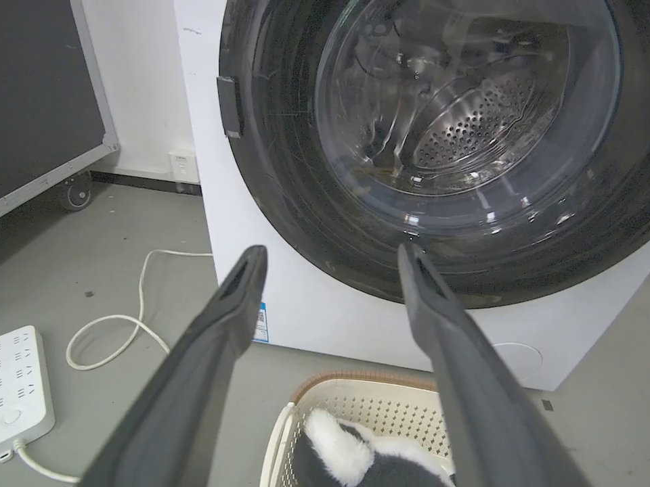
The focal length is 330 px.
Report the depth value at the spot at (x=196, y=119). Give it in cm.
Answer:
Somewhere near 39.2cm.
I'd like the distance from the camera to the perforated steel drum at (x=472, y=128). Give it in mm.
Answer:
Estimated at 382mm.
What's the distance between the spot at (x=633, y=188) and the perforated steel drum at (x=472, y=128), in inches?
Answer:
It's about 6.8in.
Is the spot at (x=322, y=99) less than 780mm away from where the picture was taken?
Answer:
Yep
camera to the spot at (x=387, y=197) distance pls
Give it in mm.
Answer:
That's 445mm.
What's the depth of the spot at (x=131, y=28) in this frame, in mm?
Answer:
I'd say 862mm.
